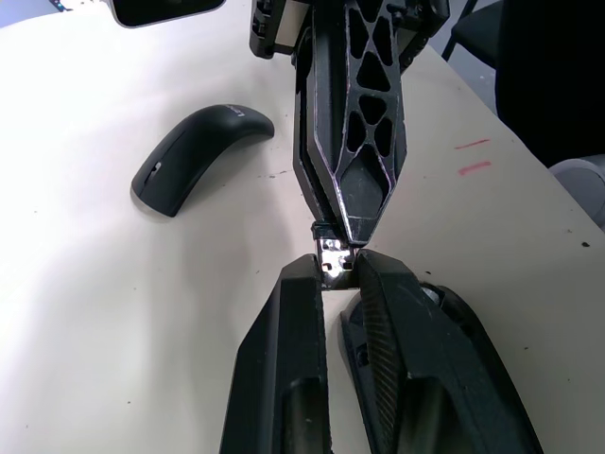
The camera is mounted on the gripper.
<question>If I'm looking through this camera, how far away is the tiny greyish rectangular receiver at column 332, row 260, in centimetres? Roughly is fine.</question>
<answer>The tiny greyish rectangular receiver at column 332, row 260 sits about 10 centimetres away.</answer>
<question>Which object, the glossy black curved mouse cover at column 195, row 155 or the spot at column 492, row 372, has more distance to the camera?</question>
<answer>The glossy black curved mouse cover at column 195, row 155 sits farther back.</answer>
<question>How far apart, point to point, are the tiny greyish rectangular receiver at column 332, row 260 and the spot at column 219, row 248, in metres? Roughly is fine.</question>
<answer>Approximately 0.14 metres.</answer>
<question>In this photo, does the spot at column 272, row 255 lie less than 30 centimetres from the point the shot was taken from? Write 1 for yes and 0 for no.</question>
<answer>1</answer>
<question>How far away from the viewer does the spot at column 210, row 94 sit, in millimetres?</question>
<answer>Maybe 336 millimetres.</answer>
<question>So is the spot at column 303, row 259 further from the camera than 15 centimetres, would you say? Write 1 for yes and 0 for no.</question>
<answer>0</answer>
